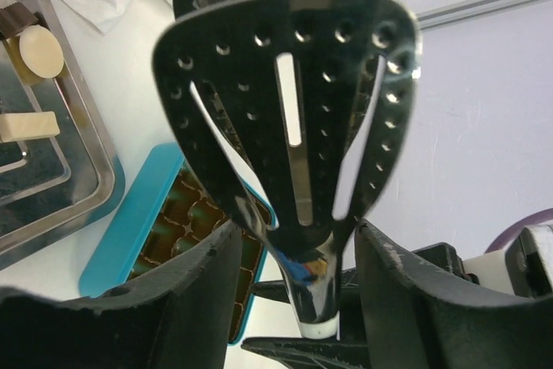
For a narrow frame that holds only half the photo, right or left, which half should go in so the tray at pixel (46, 182) is included?
Options: left | right
left
Is the tray at pixel (46, 182) closer to the image's right edge than to its left edge?
Options: yes | no
no
